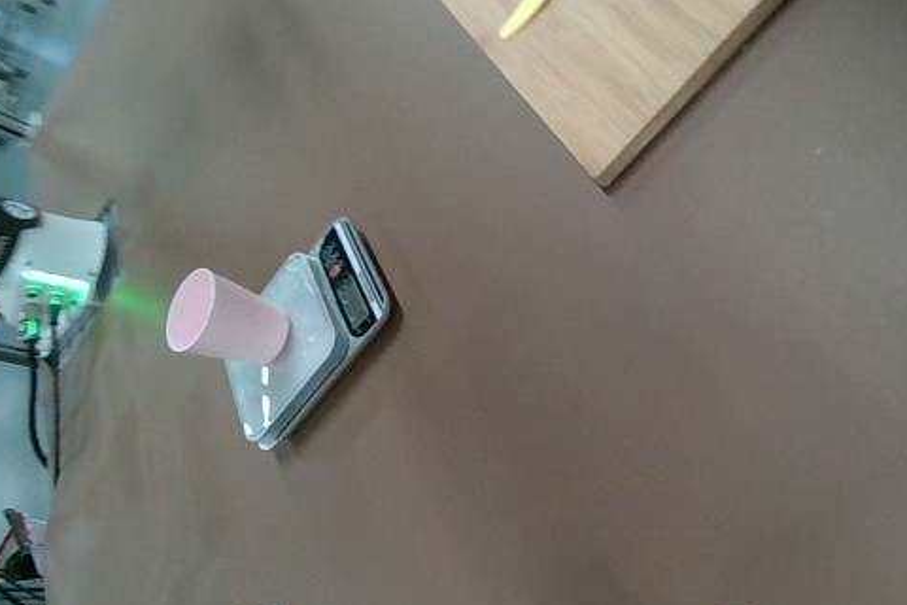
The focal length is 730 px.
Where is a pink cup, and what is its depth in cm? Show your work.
Pixel: (218, 320)
Opposite edges: (172, 300), (278, 354)
Size in the image = √((278 - 172)² + (354 - 300)²) = 119 px
True size ≈ 10.5 cm
Depth = focal length × true size / size in the image = 730 × 10.5 / 119 = 64.4 cm
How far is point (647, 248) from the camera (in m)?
0.505
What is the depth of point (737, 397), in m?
0.437
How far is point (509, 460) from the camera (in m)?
0.532
